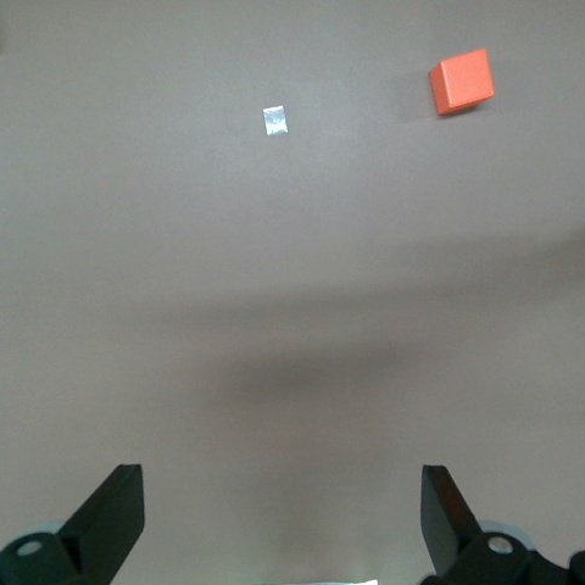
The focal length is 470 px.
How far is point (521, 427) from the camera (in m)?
0.634
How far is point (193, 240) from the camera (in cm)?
57.8
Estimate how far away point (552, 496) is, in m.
0.657
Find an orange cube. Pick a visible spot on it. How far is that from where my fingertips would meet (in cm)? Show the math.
Where the fingertips would meet: at (283, 476), depth ≈ 16.4 cm
Orange cube: at (462, 84), depth ≈ 50.0 cm
Ahead = object depth - fingertip depth = 50.0 - 16.4 = 33.6 cm
Right of the fingertips ≈ 16.9 cm
Down from the fingertips ≈ -28.9 cm
Distance = sqrt(ahead^2 + right^2 + down^2) = sqrt(33.6^2 + 16.9^2 + (-28.9)^2) = 47.4 cm
